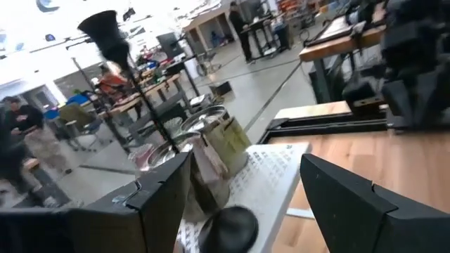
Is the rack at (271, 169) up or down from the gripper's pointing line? down
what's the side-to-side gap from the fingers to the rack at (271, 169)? 56 mm right
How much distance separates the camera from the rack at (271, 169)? roughly 345 mm
